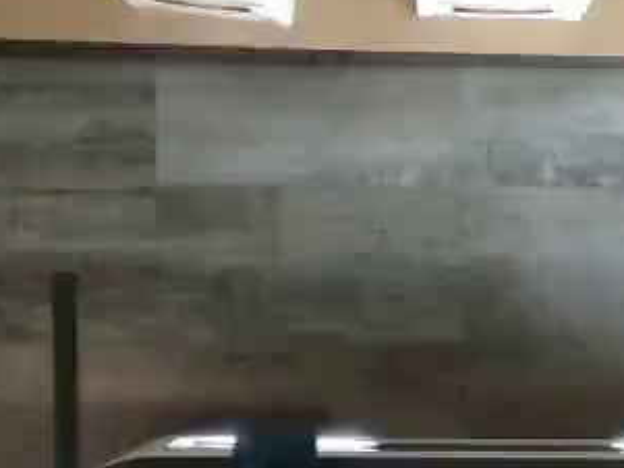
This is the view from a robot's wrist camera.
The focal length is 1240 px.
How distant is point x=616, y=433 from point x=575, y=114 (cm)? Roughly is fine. 25cm
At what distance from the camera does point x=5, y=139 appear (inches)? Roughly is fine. 40in
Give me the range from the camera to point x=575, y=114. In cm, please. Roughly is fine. 97cm
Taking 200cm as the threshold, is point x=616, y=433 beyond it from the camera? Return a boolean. false
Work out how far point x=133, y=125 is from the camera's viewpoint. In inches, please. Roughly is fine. 39in
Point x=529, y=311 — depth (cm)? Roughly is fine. 96cm
